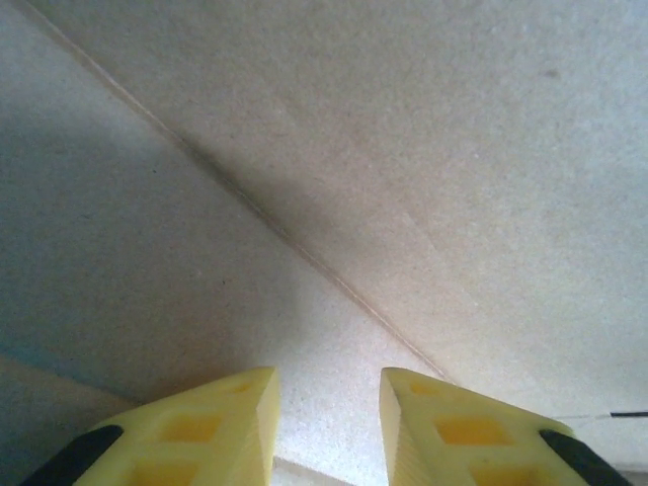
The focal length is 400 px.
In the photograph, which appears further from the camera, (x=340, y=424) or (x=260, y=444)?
(x=340, y=424)

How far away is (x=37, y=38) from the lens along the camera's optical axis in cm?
7.5

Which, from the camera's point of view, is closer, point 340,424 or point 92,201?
point 92,201

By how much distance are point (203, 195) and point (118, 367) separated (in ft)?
0.139

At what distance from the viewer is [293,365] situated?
11.2cm

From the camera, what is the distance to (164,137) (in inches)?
3.55

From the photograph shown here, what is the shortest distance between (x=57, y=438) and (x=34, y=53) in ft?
0.240

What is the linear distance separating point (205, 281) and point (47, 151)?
0.137 ft

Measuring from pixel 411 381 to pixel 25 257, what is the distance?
7.8 cm

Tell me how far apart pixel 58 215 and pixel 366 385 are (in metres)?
0.101

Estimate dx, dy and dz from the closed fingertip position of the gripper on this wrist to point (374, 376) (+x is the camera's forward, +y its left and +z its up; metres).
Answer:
(0.042, -0.016, -0.012)

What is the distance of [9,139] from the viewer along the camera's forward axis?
0.072 meters

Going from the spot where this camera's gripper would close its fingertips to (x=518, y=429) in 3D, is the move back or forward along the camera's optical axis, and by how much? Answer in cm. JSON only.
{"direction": "back", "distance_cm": 3.1}

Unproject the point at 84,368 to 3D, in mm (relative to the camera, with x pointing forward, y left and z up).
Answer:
(77, 47, -25)

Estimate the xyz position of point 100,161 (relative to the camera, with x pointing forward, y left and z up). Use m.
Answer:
(0.082, 0.047, 0.017)

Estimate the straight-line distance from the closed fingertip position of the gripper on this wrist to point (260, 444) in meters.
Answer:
0.024

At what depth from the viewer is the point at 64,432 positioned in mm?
74

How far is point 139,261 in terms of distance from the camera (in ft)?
0.280

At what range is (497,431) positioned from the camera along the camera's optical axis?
0.063m

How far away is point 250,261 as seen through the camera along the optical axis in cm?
10.4

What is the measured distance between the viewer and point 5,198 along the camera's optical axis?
7.1cm

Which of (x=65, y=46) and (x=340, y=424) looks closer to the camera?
(x=65, y=46)

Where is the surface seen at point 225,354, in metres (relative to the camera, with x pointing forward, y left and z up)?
(0.097, 0.024, -0.028)

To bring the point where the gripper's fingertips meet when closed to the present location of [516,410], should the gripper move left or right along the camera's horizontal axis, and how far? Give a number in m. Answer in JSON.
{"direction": "right", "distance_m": 0.032}
